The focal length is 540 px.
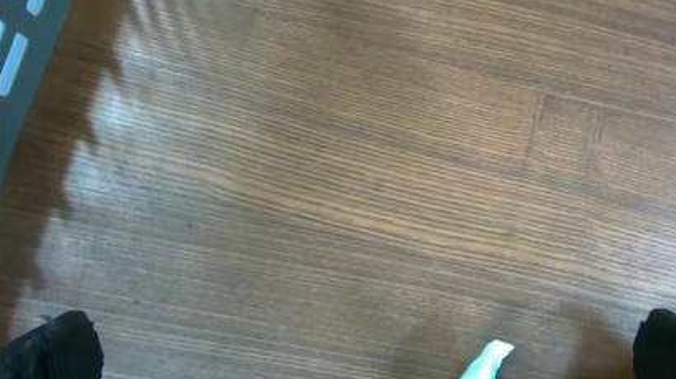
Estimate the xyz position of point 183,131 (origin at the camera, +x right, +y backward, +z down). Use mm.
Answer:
(-79, -280, -30)

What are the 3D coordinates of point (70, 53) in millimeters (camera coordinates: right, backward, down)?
(-136, -278, -70)

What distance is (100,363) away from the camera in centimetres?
10.3

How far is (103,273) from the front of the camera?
27.6 centimetres

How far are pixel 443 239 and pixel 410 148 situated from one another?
5.1 centimetres

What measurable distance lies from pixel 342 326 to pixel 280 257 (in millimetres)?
47

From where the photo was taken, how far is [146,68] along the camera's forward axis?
0.919 ft

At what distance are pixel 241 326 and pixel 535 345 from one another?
0.155 meters

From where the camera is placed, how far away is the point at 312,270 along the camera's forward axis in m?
0.281

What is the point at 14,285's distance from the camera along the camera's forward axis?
0.274 meters

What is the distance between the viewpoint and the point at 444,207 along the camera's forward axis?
28.6 centimetres

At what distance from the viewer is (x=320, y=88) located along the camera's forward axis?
284 mm

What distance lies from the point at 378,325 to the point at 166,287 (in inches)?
4.27

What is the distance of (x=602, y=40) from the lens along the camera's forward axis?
0.962 feet

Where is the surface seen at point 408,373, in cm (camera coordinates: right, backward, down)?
(3.7, -28.3, 9.4)

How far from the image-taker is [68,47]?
0.278 m

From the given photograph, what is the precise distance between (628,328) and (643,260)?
0.038m

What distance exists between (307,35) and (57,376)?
0.746 feet
